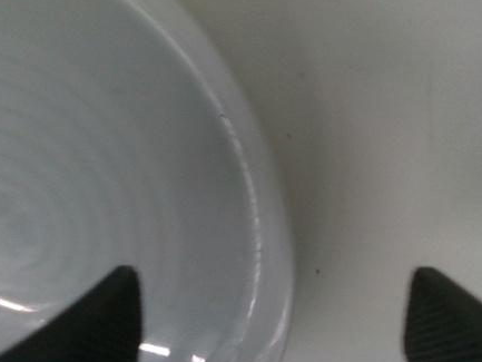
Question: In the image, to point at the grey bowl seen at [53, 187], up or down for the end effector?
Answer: Up

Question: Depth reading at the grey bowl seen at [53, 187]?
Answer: 157 mm

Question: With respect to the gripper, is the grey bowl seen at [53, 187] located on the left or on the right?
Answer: Left

